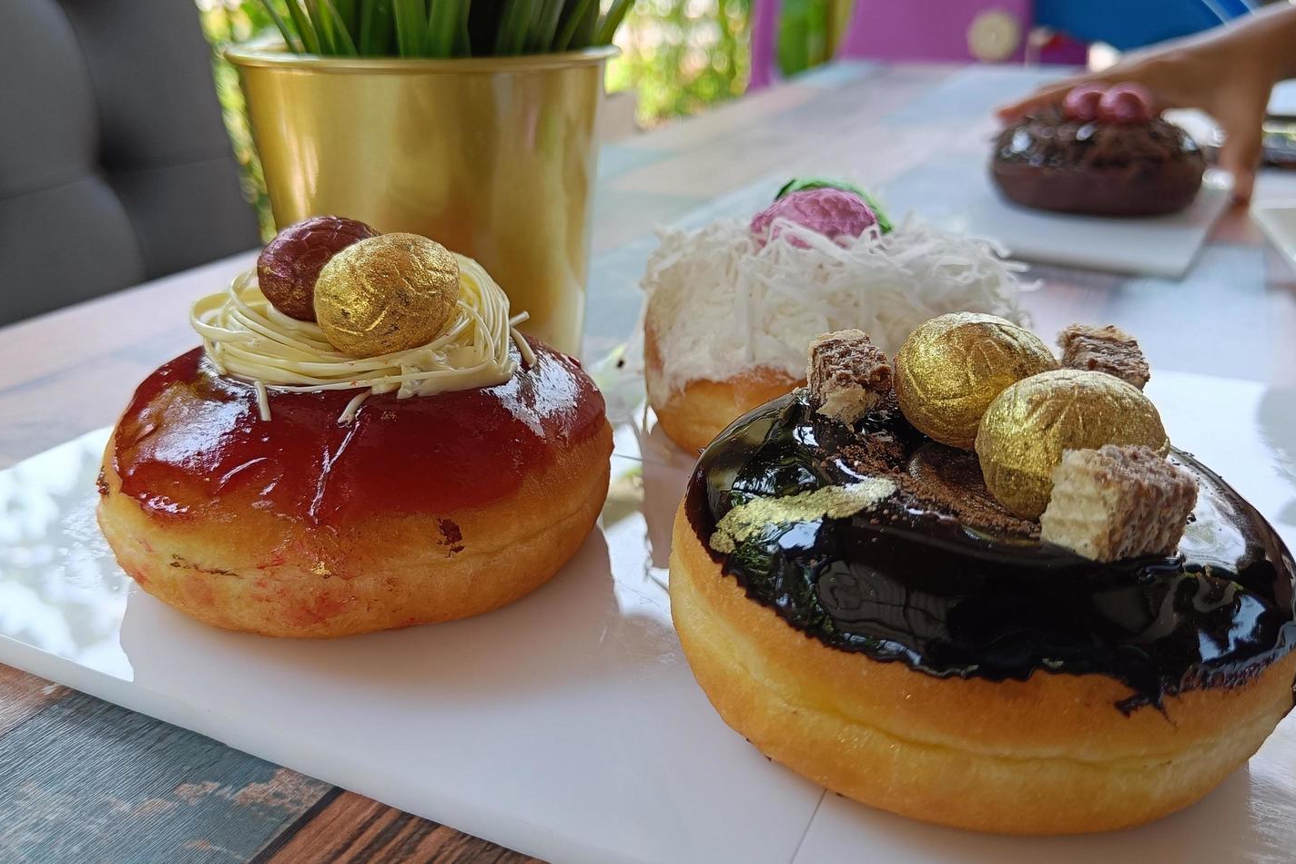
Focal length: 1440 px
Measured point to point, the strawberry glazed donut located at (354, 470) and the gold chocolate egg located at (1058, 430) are 12.7cm apart.
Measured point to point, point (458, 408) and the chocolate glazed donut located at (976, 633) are 11.3cm apart.
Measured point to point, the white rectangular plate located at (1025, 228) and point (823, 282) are 22.1cm apart.
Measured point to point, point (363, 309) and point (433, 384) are 2.0cm apart.
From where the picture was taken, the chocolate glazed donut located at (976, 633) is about 22.4cm away.
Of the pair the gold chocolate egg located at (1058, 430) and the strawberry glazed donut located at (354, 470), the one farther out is the strawberry glazed donut.
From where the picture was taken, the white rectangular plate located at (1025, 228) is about 54.3cm away.
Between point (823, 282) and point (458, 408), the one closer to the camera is point (458, 408).
